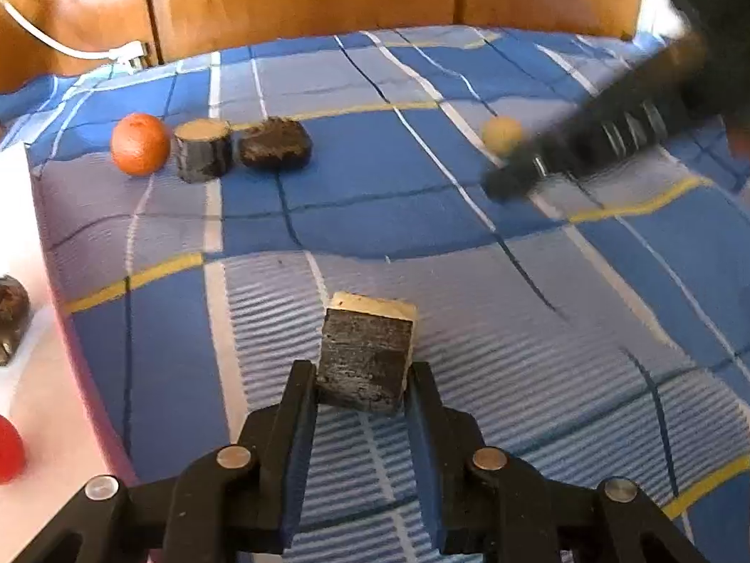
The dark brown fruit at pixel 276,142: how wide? 4.1cm
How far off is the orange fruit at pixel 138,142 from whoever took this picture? 22.8cm
